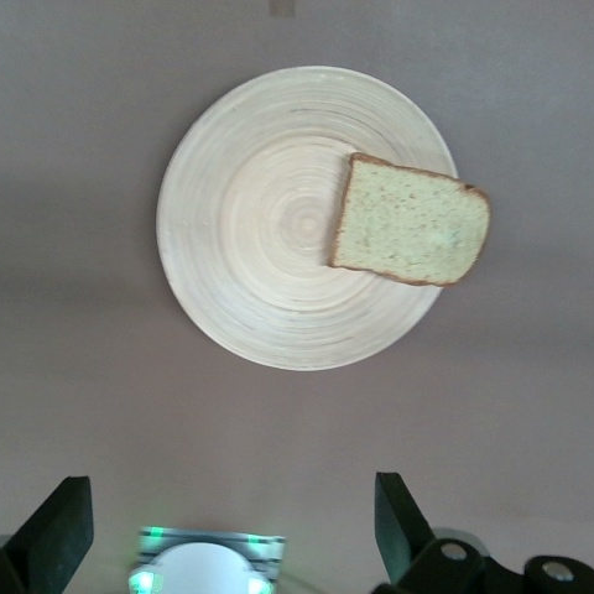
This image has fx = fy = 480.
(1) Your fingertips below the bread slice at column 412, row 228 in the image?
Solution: yes
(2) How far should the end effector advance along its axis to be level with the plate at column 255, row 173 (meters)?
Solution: ~0.33 m
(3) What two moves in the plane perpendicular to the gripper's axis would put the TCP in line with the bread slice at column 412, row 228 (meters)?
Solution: right by 0.15 m and up by 0.11 m
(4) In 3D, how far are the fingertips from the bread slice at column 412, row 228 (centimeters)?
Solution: ~36 cm
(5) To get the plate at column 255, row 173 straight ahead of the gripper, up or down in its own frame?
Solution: up
